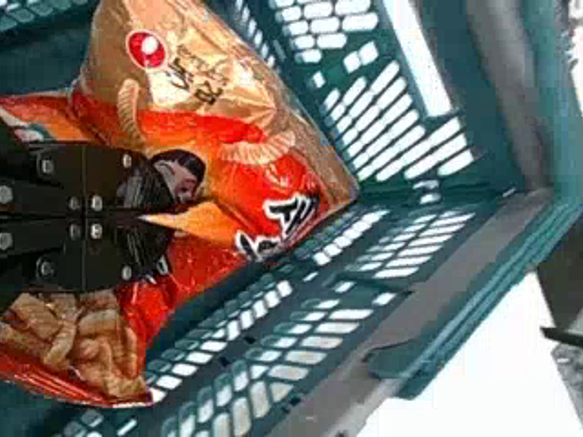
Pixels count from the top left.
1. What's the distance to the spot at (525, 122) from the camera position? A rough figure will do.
~17 centimeters
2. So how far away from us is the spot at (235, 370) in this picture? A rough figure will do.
~18 centimeters
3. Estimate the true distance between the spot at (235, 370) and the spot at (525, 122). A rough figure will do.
~17 centimeters
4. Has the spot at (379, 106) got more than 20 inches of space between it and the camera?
no
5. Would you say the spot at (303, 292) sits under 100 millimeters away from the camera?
no
